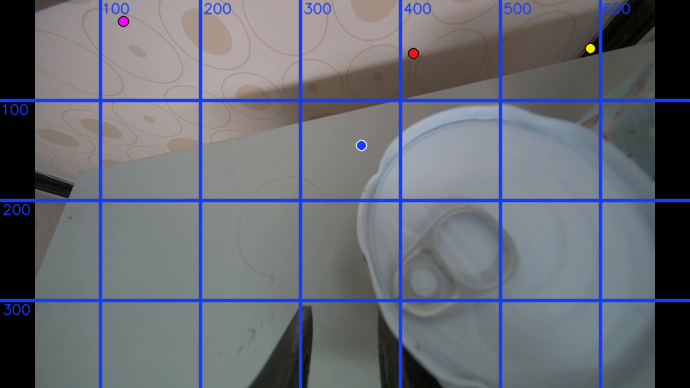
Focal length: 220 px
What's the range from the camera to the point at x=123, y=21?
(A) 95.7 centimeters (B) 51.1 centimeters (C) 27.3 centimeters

C

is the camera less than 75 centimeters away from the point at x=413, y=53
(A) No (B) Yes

B

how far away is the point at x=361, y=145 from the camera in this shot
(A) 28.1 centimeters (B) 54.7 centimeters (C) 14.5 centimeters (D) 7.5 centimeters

C

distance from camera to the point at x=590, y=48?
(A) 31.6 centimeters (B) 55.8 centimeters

A

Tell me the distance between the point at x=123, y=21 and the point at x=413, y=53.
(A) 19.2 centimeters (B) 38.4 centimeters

B

